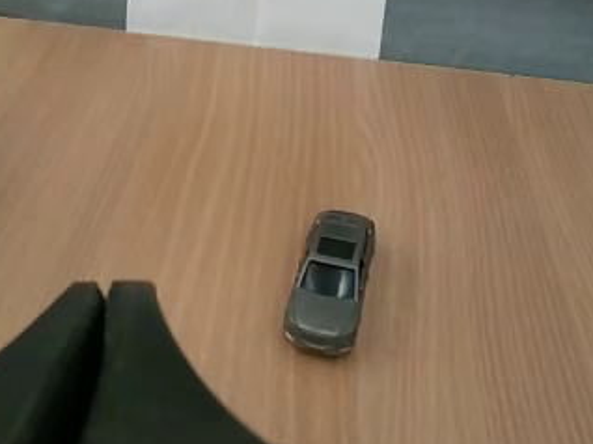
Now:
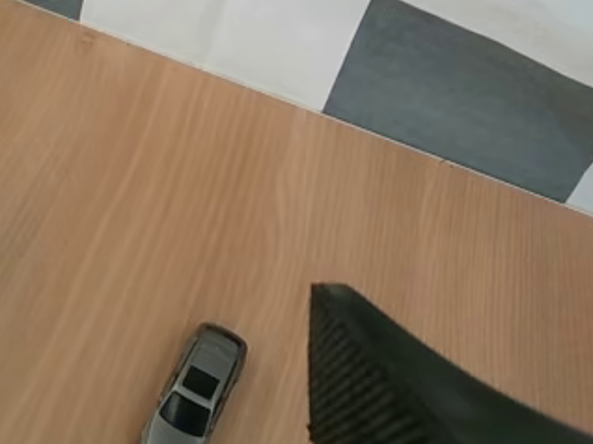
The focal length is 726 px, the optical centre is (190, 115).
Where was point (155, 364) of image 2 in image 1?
[281, 264]
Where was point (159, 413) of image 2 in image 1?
[299, 287]
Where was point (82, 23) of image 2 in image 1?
[130, 30]
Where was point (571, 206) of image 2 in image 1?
out of view
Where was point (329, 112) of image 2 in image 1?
[386, 57]
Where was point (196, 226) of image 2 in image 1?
[286, 154]
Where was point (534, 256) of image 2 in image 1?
out of view
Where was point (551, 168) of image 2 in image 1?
out of view
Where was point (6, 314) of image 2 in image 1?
[113, 246]
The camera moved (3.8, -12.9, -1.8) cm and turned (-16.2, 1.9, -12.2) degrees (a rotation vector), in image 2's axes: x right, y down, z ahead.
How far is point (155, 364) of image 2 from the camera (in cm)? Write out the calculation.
Same point in image 1: (281, 264)
Lens distortion: small
Without the rotation = (281, 264) rotated by (16.2, -1.9, 12.2) degrees = (244, 71)
Parallax in y = 71 - 364 = -293 px
Pixels from centre = 71 - 115 = -44 px
Depth = (focal length * move down - pixels from centre * move ahead) / parallax = (726 * (-12.9) - (-44) * (-1.8)) / (-293) = (-9365.4 - 79.2) / (-293) = -9444.6 / (-293) = 32.2 cm
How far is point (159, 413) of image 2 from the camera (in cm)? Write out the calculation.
Same point in image 1: (299, 287)
Lens distortion: small
Without the rotation = (299, 287) rotated by (16.2, -1.9, 12.2) degrees = (256, 96)
Parallax in y = 96 - 413 = -317 px
Pixels from centre = 96 - 115 = -19 px
Depth = (focal length * move down - pixels from centre * move ahead) / parallax = (726 * (-12.9) - (-19) * (-1.8)) / (-317) = (-9365.4 - 34.2) / (-317) = -9399.6 / (-317) = 29.7 cm
